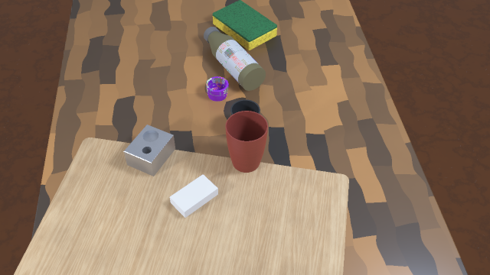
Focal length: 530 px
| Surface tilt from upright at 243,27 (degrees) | 90 |
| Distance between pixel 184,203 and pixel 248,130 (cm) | 14.9 |
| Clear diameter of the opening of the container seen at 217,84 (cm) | 3.2 |
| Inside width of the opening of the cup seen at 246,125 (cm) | 5.8 |
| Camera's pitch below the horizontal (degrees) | 48 |
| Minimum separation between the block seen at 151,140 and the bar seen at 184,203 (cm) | 5.6 |
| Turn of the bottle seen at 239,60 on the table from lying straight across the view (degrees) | 58 |
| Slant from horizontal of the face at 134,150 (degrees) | 1 |
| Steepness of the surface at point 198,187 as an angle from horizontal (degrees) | 0 |
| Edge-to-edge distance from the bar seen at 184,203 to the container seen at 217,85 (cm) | 16.8 |
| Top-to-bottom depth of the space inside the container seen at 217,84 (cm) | 2.0 |
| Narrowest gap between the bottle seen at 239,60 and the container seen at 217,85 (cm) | 1.8 |
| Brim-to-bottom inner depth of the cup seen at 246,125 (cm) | 7.6 |
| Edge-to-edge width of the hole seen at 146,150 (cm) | 1.4 |
